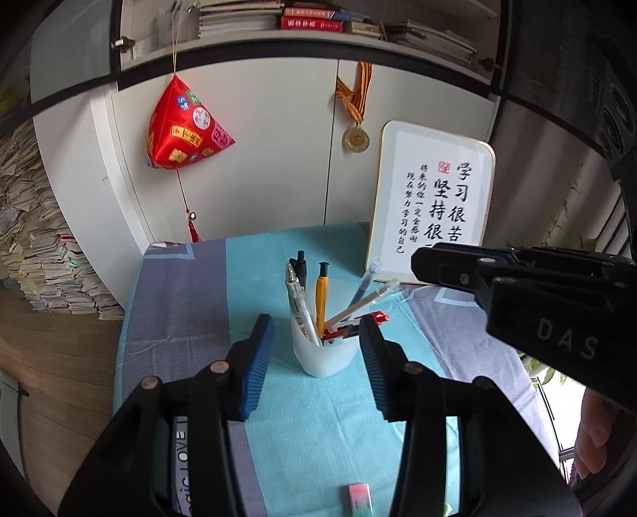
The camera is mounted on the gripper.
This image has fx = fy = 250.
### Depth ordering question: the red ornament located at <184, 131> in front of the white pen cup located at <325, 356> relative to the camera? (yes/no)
No.

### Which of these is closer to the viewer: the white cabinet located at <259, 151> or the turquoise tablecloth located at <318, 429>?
turquoise tablecloth

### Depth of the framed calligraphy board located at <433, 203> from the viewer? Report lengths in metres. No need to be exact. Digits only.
0.32

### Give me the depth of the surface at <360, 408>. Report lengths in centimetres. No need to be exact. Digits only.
24

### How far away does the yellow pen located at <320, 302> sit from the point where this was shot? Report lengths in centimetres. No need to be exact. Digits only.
23

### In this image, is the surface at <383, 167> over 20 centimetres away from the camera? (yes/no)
Yes.

